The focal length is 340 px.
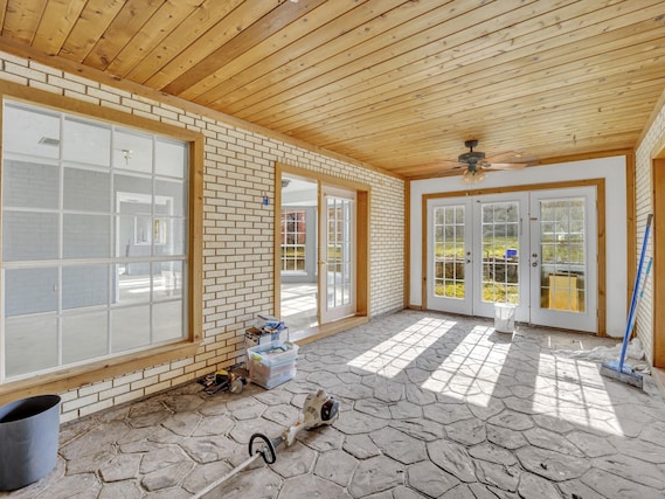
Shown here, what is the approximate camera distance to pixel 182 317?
10.7 ft

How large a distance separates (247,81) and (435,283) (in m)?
4.77

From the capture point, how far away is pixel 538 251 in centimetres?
507

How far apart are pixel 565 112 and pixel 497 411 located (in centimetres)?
292

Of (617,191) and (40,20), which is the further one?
(617,191)

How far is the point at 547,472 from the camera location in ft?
6.37

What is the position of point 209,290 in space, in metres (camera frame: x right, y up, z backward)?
(-1.20, -0.40, -3.37)

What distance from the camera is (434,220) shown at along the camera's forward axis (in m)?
6.24

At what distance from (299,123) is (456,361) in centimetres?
315

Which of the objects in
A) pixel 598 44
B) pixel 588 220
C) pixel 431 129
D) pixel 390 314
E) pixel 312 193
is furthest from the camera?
pixel 312 193

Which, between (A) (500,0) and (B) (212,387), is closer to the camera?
(A) (500,0)

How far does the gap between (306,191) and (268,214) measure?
551 centimetres

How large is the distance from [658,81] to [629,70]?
415 millimetres

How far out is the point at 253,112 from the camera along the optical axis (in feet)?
11.4

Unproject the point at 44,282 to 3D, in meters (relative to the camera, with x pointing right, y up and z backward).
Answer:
(-5.06, -0.58, -6.17)

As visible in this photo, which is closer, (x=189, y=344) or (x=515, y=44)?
(x=515, y=44)

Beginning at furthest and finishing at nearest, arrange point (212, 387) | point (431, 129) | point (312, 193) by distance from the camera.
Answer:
point (312, 193), point (431, 129), point (212, 387)

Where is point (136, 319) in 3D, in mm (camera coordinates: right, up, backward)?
(-3366, -1206, -5960)

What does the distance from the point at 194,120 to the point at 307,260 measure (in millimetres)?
7545

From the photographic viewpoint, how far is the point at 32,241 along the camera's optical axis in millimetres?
6075

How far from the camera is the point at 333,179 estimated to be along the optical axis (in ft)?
16.1

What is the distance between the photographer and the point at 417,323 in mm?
5402

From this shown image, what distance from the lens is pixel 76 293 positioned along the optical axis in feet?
20.5
